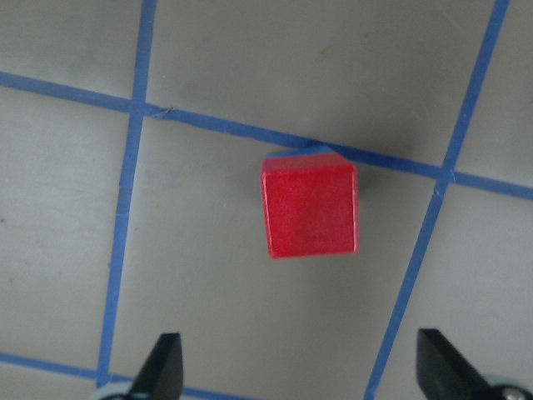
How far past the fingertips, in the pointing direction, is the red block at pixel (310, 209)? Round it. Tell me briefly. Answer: The approach-axis offset between the TCP and the red block at pixel (310, 209) is 5 centimetres.
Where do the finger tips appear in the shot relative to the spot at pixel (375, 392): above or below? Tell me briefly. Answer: In the shot, the finger tips are above the spot at pixel (375, 392).
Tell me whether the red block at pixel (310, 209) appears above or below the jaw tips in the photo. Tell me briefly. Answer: In the photo, the red block at pixel (310, 209) is above the jaw tips.
